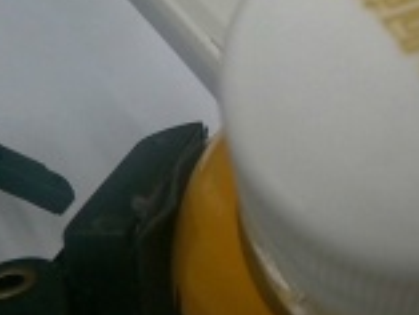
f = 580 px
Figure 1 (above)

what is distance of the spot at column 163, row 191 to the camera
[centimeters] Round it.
8 centimetres.
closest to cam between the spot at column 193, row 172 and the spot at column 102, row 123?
The spot at column 193, row 172.
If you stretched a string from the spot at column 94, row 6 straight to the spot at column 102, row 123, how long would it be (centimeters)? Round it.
10 centimetres.
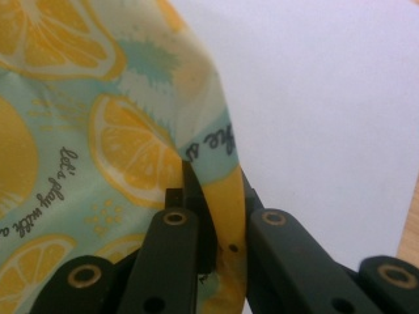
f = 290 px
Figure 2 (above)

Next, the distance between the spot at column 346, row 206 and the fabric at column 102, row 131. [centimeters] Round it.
15 centimetres.
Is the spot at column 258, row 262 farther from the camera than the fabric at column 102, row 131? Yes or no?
No.
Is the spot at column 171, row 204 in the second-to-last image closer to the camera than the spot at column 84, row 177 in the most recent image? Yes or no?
Yes.
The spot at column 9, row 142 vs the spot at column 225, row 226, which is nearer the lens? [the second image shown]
The spot at column 225, row 226.
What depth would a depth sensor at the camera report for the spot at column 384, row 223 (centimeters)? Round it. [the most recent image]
19 centimetres.
